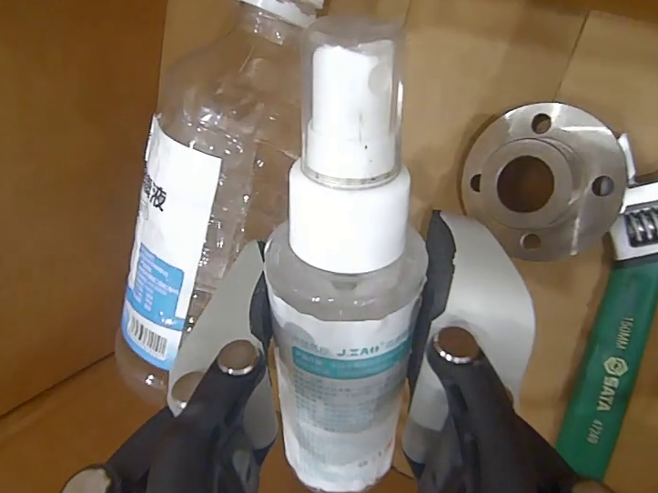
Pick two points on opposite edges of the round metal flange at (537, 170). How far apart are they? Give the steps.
Physical size ≈ 5.8 cm
Edges: (488, 124), (604, 233)
Size in pixels = √((604 - 488)² + (233 - 124)²) = 159 px
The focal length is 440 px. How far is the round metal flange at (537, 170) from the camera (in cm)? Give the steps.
Distance = focal length × physical size / size in pixels = 440 × 5.8 / 159 = 16.1 cm
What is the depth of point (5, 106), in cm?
15.4
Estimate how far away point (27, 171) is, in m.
0.17
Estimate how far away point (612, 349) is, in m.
0.16
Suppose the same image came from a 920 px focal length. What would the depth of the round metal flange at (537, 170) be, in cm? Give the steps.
Distance = focal length × physical size / size in pixels = 920 × 5.8 / 159 = 33.6 cm
